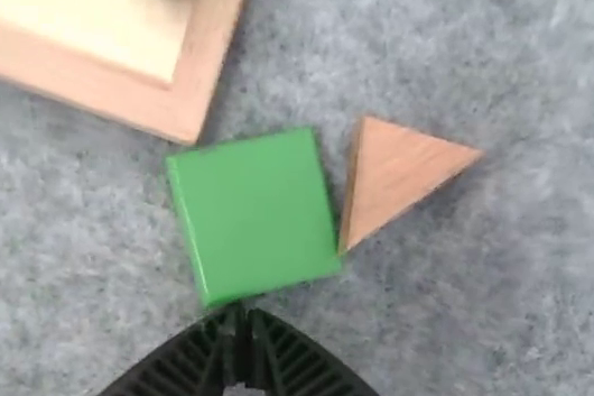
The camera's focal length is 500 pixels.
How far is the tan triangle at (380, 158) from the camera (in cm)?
12.4
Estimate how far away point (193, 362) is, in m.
0.105
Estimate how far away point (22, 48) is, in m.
0.108
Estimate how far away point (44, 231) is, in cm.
11.6
